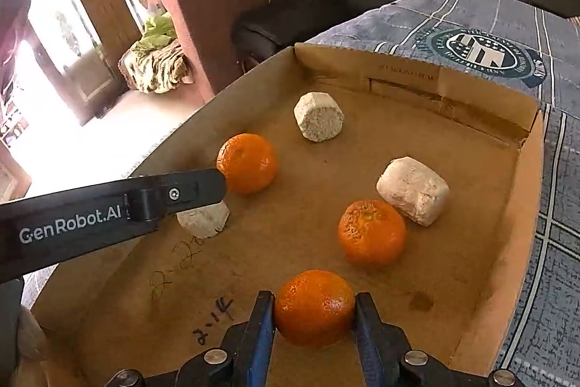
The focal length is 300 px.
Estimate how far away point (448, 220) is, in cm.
14.6
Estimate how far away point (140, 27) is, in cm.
219.3
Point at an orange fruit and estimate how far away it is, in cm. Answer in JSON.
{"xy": [314, 304], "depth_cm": 10.5}
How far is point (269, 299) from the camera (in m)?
0.112
